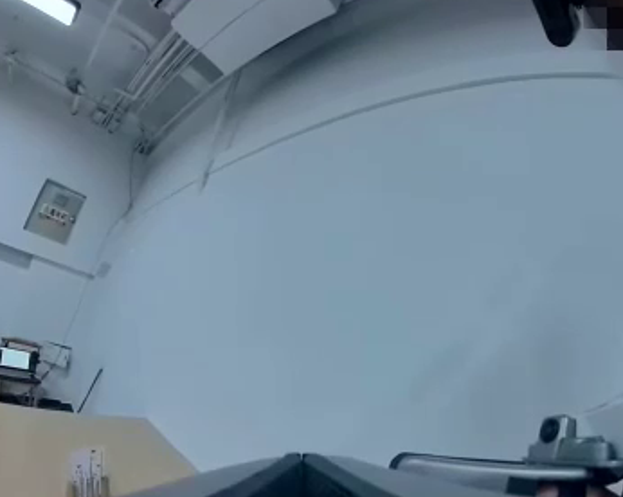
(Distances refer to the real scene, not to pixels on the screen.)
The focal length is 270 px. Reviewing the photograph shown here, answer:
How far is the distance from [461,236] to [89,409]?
8.321 ft

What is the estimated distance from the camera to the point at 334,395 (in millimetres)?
575

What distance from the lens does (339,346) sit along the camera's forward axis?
0.63 meters

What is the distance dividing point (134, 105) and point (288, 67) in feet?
5.14

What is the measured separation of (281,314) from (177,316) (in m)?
0.64

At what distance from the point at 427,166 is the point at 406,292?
371mm

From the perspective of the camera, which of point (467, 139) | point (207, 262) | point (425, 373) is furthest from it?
point (207, 262)

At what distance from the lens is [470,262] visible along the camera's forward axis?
56.0 centimetres

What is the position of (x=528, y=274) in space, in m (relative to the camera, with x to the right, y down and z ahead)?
(0.442, 0.030, 0.481)

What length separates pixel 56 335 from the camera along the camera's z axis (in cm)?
192.6

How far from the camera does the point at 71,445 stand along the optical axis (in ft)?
1.68

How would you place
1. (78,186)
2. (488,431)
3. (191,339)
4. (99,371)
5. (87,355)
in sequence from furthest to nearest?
(78,186) > (87,355) > (99,371) > (191,339) > (488,431)

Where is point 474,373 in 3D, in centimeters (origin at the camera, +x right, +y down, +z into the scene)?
(32.2, 22.6, 44.6)

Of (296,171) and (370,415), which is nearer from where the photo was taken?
(370,415)

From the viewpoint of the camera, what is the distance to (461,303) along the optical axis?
52.8 cm

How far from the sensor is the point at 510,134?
0.65 meters

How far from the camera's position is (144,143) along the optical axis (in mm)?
2676

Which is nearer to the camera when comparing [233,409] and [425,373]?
[425,373]

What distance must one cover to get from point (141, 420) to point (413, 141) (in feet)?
4.96

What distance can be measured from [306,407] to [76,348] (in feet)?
9.14

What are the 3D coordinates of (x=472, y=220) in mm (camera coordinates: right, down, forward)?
(372, -78, 602)

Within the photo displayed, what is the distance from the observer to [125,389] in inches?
47.00

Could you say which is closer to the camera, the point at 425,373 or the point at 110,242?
the point at 425,373
